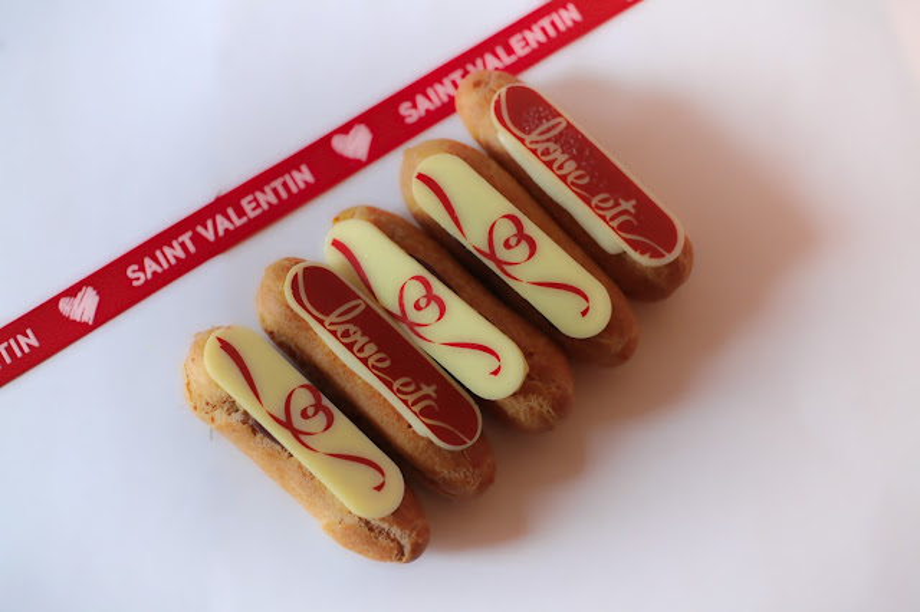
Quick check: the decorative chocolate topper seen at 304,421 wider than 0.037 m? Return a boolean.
false
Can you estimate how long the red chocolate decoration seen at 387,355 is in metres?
It comes to about 0.088 m.
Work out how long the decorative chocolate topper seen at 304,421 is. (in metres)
About 0.092 m.
